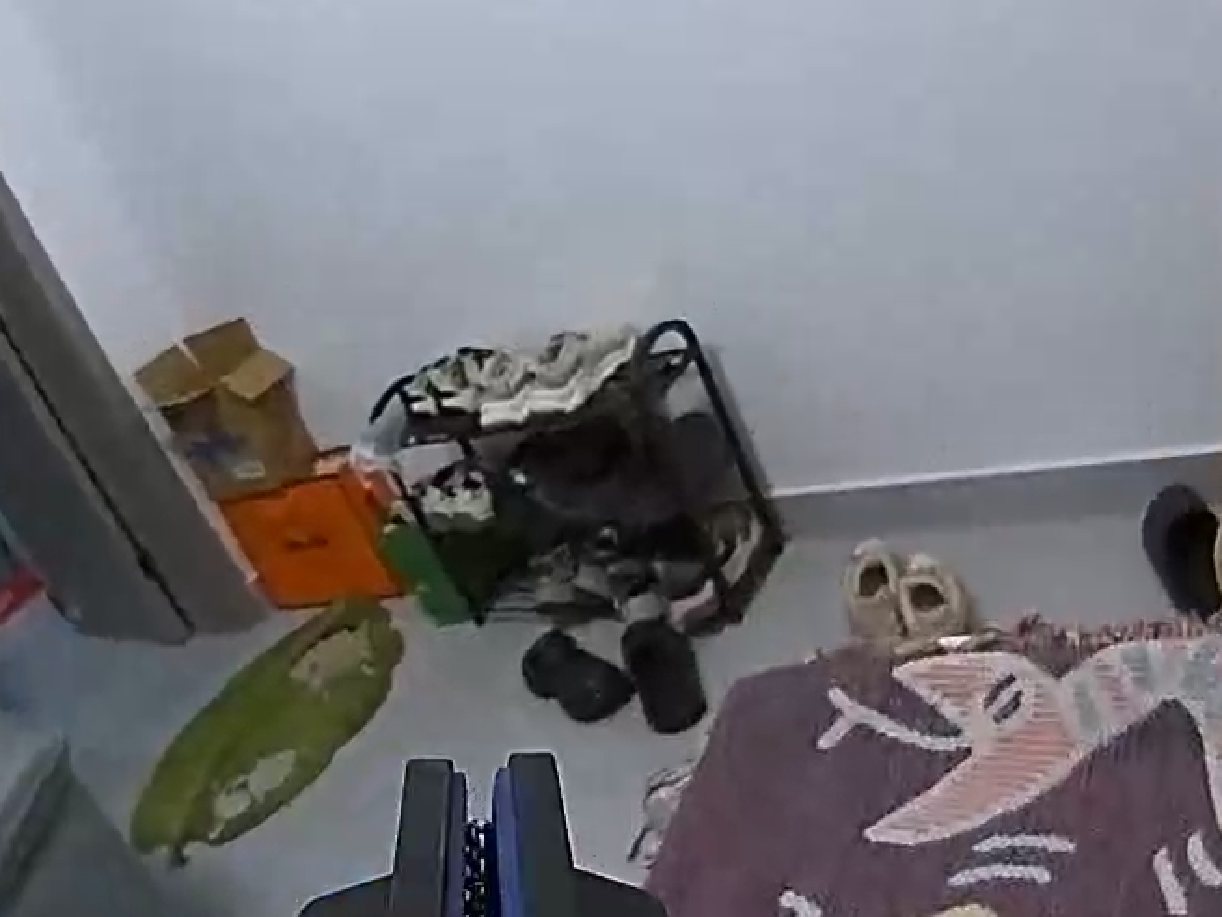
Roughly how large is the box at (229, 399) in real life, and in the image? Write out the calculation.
Actual size ≈ 41.6 cm
Opposite edges: (189, 335), (282, 484)
Size in the image = √((282 - 189)² + (484 - 335)²) = 176 px
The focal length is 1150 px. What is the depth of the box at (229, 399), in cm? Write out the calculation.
Distance = focal length × actual size / size in the image = 1150 × 41.6 / 176 = 271.8 cm
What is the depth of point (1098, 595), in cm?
156.7
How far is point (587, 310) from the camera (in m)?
2.050
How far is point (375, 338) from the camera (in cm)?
238.6
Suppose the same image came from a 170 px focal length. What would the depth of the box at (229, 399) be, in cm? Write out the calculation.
Distance = focal length × actual size / size in the image = 170 × 41.6 / 176 = 40.2 cm
